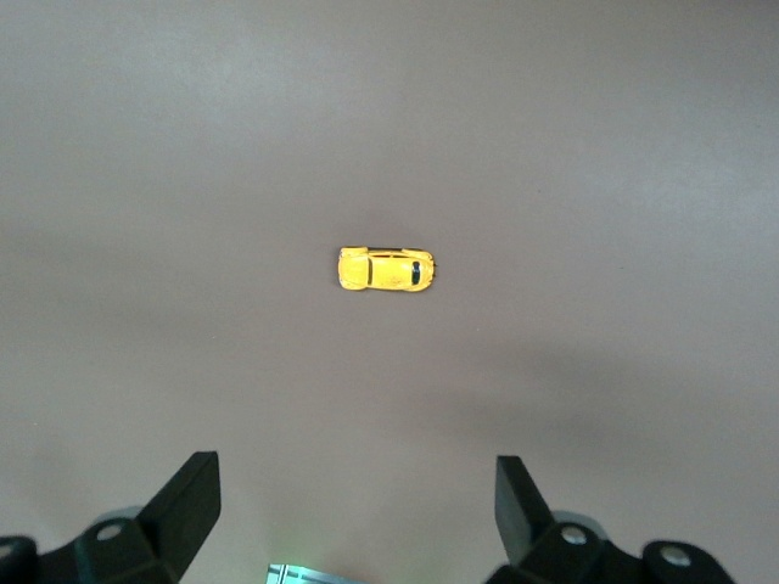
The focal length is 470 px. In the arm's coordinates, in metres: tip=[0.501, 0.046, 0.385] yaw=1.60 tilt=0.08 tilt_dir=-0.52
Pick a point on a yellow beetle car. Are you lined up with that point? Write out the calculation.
Yellow beetle car: pixel (407, 270)
Going straight down, the gripper lands at: (393, 287)
Error right in the picture ≈ 0.016 m
Error up in the picture ≈ 0.020 m
Picture right, in the arm's axes = (cos(yaw), sin(yaw)) = (cos(1.60), sin(1.60)) = (-0.029, 1.000)
Picture up, in the arm's axes = (-sin(yaw), cos(yaw)) = (-1.000, -0.029)
Move = error right × picture right + error up × picture up = 0.016 × (-0.029, 1.000) + 0.020 × (-1.000, -0.029) = (-0.020, 0.015) m
New position = tip + move = (0.501, 0.046) + (-0.020, 0.015) = (0.481, 0.061) m
Distance to move = √((-0.020)² + 0.015²) = 0.025 m
Lined up (within 0.02 m)? 0.025 ≥ 0.02, so no
